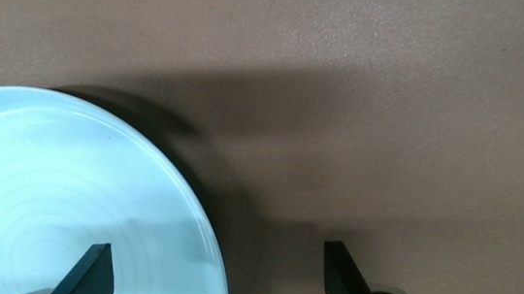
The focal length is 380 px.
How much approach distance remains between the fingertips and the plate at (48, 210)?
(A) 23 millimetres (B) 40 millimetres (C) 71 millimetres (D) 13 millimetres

(A) 23 millimetres

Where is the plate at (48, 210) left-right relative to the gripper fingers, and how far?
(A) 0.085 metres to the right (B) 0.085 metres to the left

(B) 0.085 metres to the left

